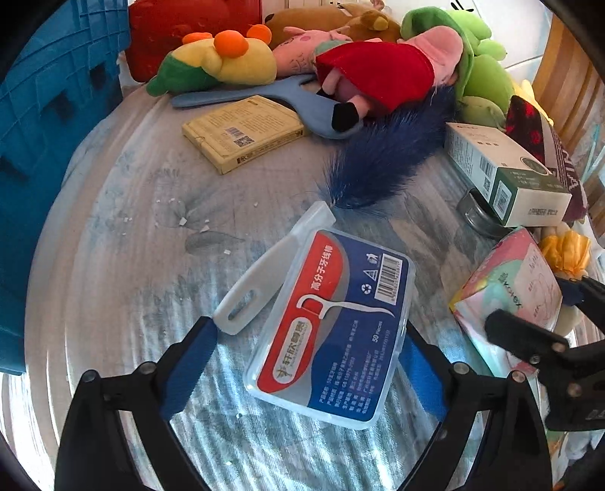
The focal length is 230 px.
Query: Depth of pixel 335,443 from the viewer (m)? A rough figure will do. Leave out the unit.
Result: 0.09
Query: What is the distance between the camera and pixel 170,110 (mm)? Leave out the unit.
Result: 233
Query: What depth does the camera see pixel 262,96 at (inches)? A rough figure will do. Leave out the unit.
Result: 9
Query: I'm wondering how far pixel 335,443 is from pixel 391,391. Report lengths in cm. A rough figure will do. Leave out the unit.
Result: 4
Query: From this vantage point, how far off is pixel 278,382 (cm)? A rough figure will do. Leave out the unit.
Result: 8
